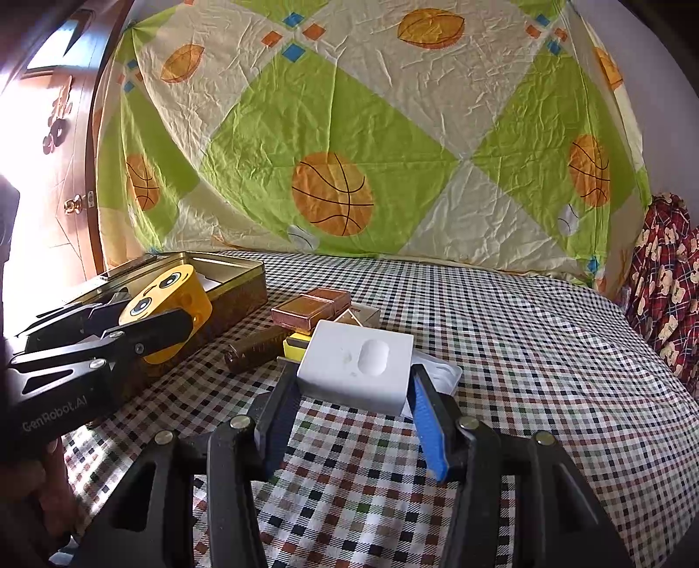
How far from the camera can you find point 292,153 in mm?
433

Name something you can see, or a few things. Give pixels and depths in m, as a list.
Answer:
- dark brown cylinder (253, 349): 0.214 m
- small yellow block (297, 343): 0.210 m
- tin (236, 288): 0.278 m
- copper-coloured box (305, 310): 0.225 m

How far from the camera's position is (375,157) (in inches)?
16.55

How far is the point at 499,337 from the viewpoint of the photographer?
0.894 ft

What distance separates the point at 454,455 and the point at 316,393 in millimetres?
63

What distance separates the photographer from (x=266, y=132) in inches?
16.40

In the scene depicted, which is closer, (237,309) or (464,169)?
(237,309)

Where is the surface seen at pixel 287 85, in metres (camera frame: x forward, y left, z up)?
(0.374, 0.122, 0.404)

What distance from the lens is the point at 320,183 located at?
1.482 ft

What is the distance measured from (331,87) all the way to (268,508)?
1.845 ft

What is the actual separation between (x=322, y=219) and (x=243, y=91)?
1.069 ft

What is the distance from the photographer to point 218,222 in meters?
0.529

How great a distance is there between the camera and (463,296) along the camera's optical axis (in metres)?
0.378

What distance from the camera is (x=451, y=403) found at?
0.088 metres

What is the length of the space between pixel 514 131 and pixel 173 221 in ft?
2.504

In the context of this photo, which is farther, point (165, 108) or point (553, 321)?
point (165, 108)

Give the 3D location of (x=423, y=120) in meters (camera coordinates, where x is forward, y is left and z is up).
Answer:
(0.380, -0.124, 0.315)

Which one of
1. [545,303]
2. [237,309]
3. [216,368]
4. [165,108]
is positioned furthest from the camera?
[165,108]
